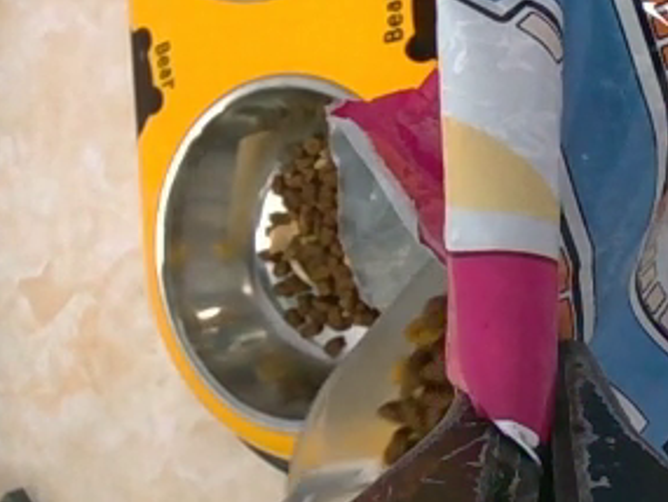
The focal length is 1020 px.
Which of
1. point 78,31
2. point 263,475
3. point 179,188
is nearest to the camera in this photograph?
point 179,188

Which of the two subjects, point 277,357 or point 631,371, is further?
point 277,357

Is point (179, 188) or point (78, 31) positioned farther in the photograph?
point (78, 31)

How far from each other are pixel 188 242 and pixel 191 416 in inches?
3.94

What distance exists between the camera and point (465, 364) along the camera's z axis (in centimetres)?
11.7

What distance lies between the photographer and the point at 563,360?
128mm

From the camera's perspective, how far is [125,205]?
53.1cm

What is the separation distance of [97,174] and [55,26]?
0.081 meters

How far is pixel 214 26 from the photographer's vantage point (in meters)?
0.427

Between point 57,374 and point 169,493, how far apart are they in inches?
3.66

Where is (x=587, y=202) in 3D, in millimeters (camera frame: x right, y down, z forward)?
(35, -7, 138)

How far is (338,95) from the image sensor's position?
1.279ft

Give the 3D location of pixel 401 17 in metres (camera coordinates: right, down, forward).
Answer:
(0.025, -0.085, 0.370)

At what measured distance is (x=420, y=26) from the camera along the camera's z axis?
1.198ft

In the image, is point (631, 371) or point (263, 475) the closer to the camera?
point (631, 371)

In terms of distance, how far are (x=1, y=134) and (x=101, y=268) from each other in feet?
0.330

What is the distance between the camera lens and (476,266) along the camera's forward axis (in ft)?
0.390

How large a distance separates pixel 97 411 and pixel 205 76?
20.3 cm

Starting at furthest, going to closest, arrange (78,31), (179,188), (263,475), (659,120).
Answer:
1. (78,31)
2. (263,475)
3. (179,188)
4. (659,120)

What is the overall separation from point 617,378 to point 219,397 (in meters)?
0.291

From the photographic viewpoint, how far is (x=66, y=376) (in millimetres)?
564

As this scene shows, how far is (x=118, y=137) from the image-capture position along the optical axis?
531mm

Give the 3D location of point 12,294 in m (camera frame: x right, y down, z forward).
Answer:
(-0.163, 0.022, 0.586)
